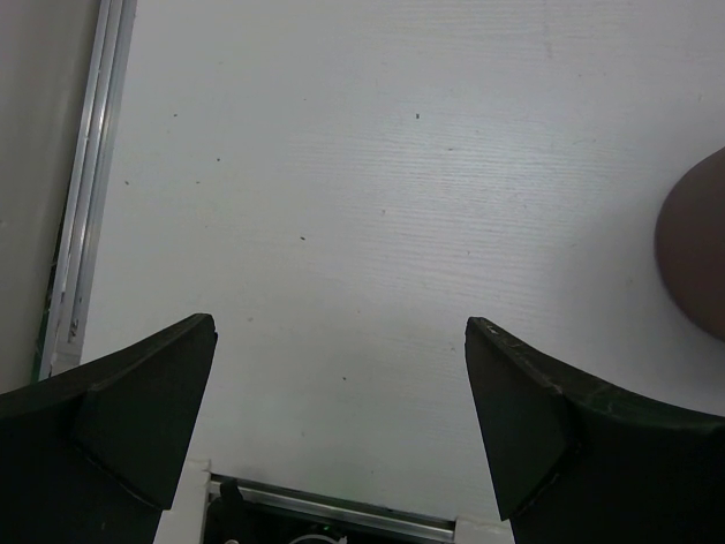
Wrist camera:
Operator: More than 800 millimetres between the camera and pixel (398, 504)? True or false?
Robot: false
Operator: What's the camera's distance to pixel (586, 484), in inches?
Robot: 2.9 inches
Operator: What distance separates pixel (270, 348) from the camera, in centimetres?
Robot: 38.0 centimetres
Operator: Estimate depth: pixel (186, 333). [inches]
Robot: 4.9 inches
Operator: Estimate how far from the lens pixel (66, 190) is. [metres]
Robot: 0.449 metres
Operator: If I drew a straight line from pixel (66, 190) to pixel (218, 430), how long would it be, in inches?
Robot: 11.4 inches
